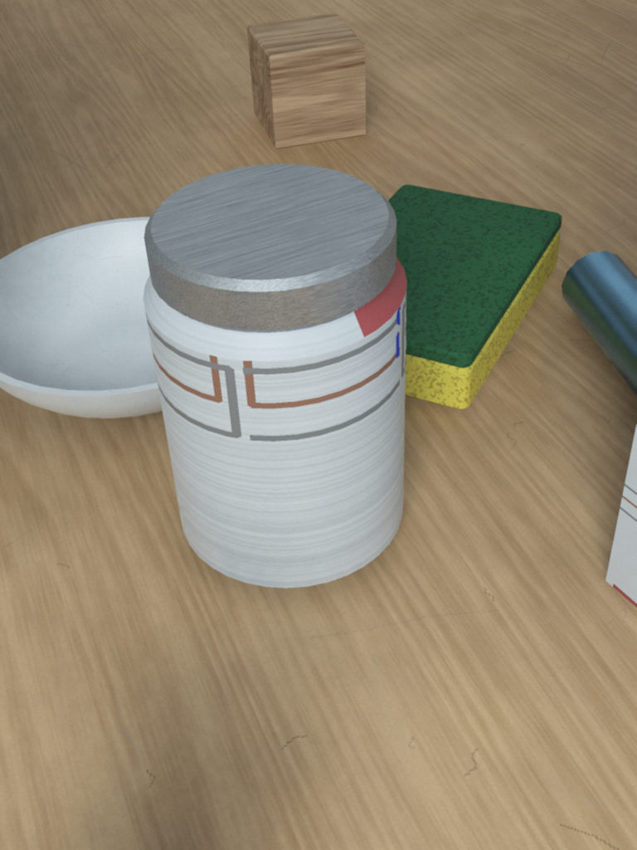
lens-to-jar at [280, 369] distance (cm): 25.8
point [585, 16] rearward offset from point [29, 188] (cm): 16.0
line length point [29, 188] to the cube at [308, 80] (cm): 15.1
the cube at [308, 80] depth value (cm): 53.2
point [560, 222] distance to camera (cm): 43.2
